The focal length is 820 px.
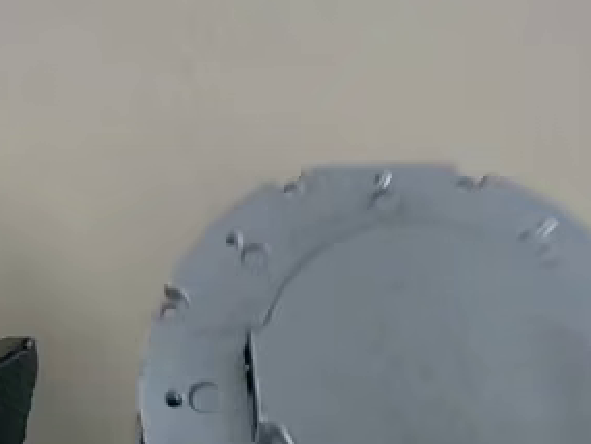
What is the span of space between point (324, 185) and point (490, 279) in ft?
0.113

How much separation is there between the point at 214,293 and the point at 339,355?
0.024 m

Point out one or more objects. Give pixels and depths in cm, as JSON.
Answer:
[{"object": "grey lid", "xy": [413, 399], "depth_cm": 12.1}]

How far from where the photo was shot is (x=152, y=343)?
5.14 inches

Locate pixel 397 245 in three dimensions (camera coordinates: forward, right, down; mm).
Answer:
(141, 17, 4)

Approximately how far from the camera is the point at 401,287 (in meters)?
0.135

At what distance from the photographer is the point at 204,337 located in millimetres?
131

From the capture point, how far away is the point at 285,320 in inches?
5.09

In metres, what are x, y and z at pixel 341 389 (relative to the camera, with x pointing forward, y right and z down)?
(0.121, 0.007, 0.025)

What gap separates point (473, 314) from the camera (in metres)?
0.132

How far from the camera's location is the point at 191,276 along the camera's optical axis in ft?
0.451

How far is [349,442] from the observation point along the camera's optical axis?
0.380 feet

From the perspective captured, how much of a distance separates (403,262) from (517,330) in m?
0.021

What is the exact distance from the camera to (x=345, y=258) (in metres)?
0.139

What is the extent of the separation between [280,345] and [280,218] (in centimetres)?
2.8
